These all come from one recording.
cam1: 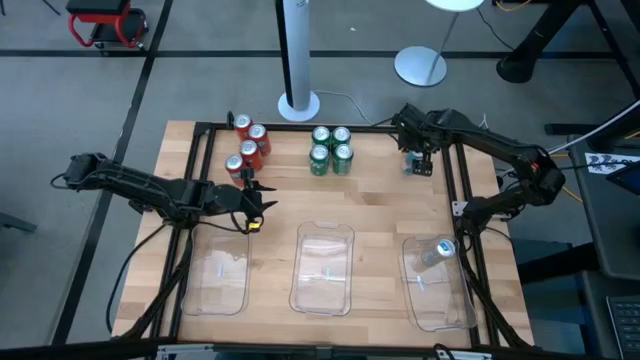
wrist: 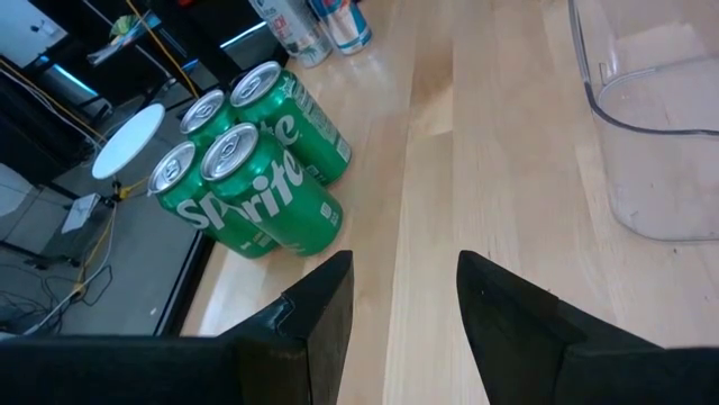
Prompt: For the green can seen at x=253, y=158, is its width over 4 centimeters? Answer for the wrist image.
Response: Yes

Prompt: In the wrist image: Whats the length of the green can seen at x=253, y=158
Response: 12.8 centimeters

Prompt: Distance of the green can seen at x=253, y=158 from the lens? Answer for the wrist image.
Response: 26.3 centimeters

